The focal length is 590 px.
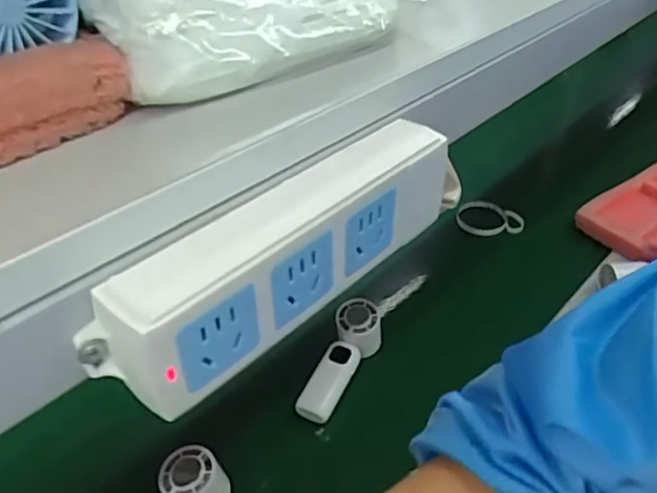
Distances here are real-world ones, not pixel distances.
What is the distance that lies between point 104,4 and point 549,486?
12.44 inches

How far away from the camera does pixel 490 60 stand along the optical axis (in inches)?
13.63

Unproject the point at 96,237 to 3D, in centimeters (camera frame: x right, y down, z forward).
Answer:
(-7.6, -0.3, 19.9)

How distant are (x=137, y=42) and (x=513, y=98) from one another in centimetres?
25.4

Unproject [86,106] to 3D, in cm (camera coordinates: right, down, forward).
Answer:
(-9.1, -5.3, 22.9)

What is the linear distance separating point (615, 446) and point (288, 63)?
256mm

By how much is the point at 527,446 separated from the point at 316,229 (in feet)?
0.641

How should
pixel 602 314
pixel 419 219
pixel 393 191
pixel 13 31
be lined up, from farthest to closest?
pixel 602 314
pixel 419 219
pixel 393 191
pixel 13 31

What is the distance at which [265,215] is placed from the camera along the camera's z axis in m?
0.235

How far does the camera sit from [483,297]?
900mm

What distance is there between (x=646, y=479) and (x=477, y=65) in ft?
0.801

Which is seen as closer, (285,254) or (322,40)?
(285,254)

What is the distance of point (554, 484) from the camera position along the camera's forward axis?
0.320m

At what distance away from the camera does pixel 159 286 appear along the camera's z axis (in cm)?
19.8

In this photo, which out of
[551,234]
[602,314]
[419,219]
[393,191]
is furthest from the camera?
[551,234]

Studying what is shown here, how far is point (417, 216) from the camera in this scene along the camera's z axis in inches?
11.44

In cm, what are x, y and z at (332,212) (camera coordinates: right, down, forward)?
(0.2, -1.3, 23.4)

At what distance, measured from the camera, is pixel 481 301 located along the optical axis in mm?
899

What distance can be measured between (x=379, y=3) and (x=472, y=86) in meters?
0.075

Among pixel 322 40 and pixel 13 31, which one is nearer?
pixel 13 31

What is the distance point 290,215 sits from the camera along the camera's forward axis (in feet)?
0.752

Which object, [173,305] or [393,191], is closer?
[173,305]

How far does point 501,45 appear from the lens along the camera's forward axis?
13.74 inches
